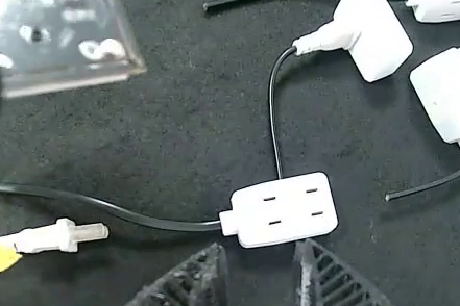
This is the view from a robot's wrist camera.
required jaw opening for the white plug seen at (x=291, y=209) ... 1.2 inches
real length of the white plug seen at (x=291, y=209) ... 2.3 inches
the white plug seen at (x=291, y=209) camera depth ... 9.3 inches
